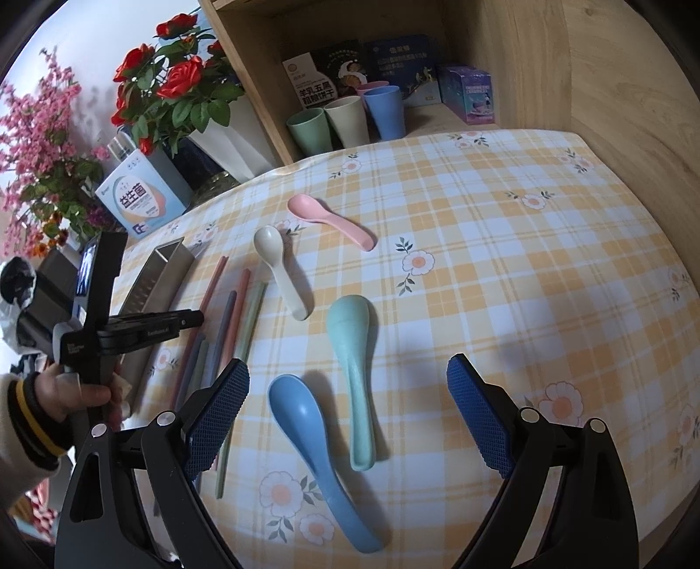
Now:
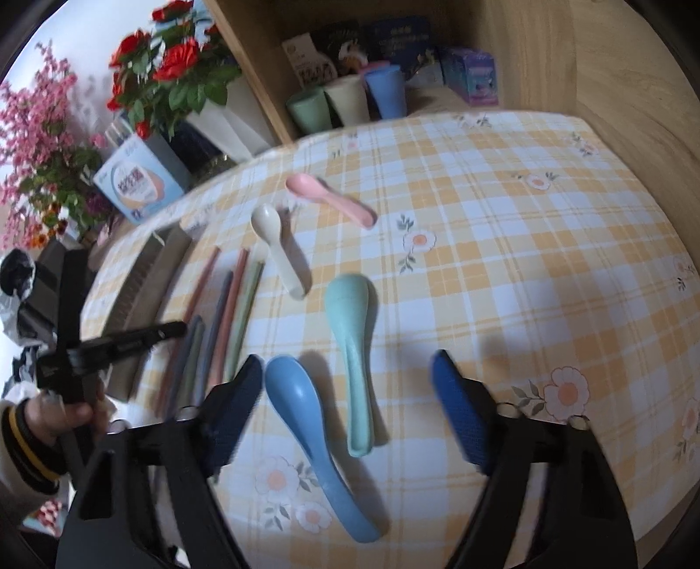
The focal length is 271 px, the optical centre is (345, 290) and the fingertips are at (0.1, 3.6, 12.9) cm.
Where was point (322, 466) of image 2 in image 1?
[326, 480]
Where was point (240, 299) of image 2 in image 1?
[244, 319]
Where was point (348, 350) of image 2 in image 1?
[350, 369]
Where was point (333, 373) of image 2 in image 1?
[335, 391]
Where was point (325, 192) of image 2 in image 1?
[326, 214]
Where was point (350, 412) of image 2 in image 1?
[352, 429]
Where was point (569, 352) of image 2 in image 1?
[563, 367]
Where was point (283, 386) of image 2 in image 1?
[287, 404]
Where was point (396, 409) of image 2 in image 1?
[396, 426]
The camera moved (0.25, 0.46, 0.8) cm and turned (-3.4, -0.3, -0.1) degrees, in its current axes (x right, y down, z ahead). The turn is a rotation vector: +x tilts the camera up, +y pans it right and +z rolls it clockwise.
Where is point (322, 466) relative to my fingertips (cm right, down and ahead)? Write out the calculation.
In image 1: (326, 480)
Lens distortion: too large to triangulate
Estimated depth ~ 14.1 cm
Right of the camera ~ -1.4 cm
Down from the camera ~ 10.8 cm
From the fingertips = (right, down, depth) - fingertips = (-1.4, 10.8, 14.1) - (0.1, 3.6, 12.9) = (-1.5, 7.2, 1.2) cm
Would closing now pinch that exact spot? no
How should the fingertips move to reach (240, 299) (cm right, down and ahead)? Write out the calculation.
In image 1: (244, 319)
Lens distortion: small
Without the rotation = (244, 319) rotated by (3.4, 0.3, 0.1) degrees = (246, 303)
Disparity in x = 246 - 240 = 6 px, too small to triangulate
Estimated depth ~ 26.5 cm
Right of the camera ~ -10.8 cm
Down from the camera ~ 0.8 cm
From the fingertips = (right, down, depth) - fingertips = (-10.8, 0.8, 26.5) - (0.1, 3.6, 12.9) = (-10.9, -2.8, 13.6) cm
Would closing now pinch that exact spot? no
